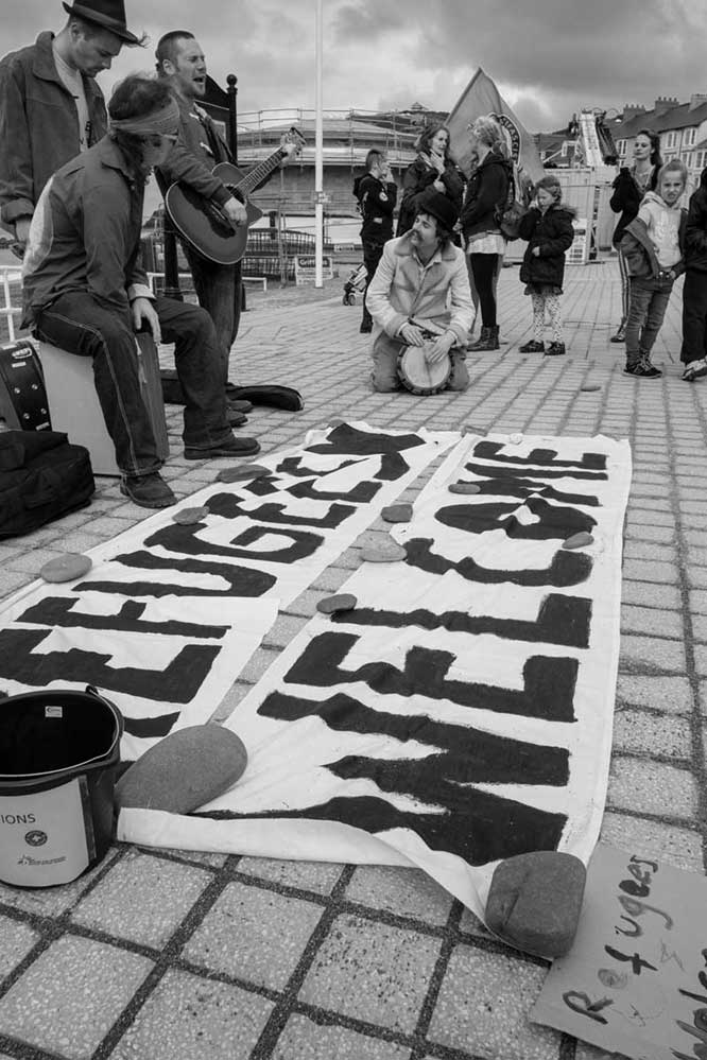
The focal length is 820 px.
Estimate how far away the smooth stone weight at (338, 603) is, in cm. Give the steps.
Edges: (316, 608), (356, 600)
Real span ≈ 14.7 cm
Span in the image = sqrt((356 - 316)^2 + (608 - 600)^2) = 41 px
Depth = focal length * real span / span in the image = 820 * 14.7 / 41 = 294.0 cm
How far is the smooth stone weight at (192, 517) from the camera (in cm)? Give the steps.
Edges: (173, 520), (207, 511)
Real span ≈ 16.8 cm
Span in the image = sqrt((207 - 173)^2 + (520 - 511)^2) = 35 px
Depth = focal length * real span / span in the image = 820 * 16.8 / 35 = 393.6 cm
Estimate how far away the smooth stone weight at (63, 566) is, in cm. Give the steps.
Edges: (40, 576), (92, 560)
Real span ≈ 21.1 cm
Span in the image = sqrt((92 - 40)^2 + (576 - 560)^2) = 54 px
Depth = focal length * real span / span in the image = 820 * 21.1 / 54 = 320.4 cm
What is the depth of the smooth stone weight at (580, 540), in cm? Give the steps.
Edges: (562, 546), (593, 536)
Real span ≈ 13.8 cm
Span in the image = sqrt((593 - 562)^2 + (546 - 536)^2) = 33 px
Depth = focal length * real span / span in the image = 820 * 13.8 / 33 = 342.9 cm
